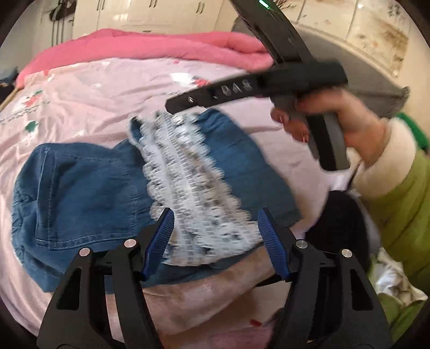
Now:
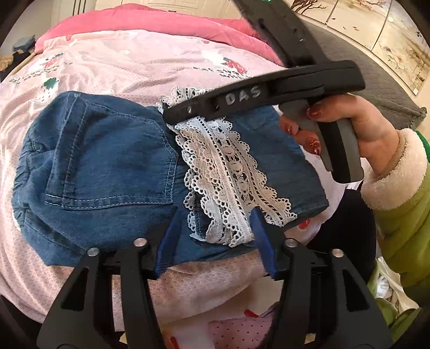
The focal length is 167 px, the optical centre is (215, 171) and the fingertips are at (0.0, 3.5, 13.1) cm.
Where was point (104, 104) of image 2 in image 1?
[73, 151]
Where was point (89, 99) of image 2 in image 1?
[60, 150]
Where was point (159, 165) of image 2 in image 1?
[123, 203]
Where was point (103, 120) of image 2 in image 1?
[72, 168]
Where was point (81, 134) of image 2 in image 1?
[54, 186]
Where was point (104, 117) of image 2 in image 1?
[73, 164]
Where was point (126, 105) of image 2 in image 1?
[92, 149]
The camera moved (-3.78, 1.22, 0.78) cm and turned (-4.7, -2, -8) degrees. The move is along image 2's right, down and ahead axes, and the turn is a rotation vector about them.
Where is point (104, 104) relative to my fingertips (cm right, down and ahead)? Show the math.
Same point in image 1: (73, 151)
Lens distortion: too large to triangulate
Depth ≈ 12.7 cm
Right of the camera ≈ -10.8 cm
Down from the camera ≈ -6.6 cm
Offset = (right, down, depth) - fingertips = (-10.8, -6.6, 12.7) - (0.0, 3.5, 13.1) = (-10.8, -10.1, -0.4) cm
Is that point where the fingertips would close? no
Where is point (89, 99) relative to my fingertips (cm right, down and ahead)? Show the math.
Same point in image 1: (60, 150)
Lens distortion: too large to triangulate
Depth ≈ 11.1 cm
Right of the camera ≈ -11.7 cm
Down from the camera ≈ -6.7 cm
Offset = (right, down, depth) - fingertips = (-11.7, -6.7, 11.1) - (0.0, 3.5, 13.1) = (-11.7, -10.2, -2.0) cm
Is that point where the fingertips would close? no
